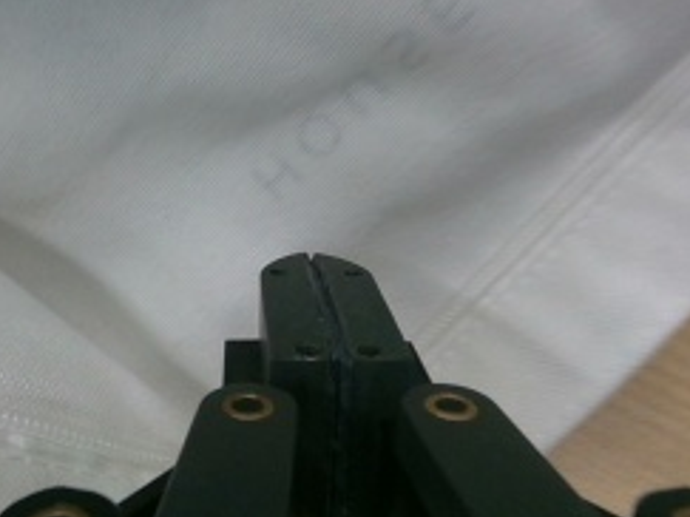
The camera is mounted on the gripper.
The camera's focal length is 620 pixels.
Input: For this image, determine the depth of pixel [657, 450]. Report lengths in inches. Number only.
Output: 5.8
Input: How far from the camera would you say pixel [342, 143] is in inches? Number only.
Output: 6.1
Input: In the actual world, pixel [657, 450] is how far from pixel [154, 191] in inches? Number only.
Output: 5.2
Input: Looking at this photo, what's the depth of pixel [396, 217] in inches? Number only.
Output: 6.1
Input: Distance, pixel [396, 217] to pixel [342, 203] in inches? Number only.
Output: 0.5
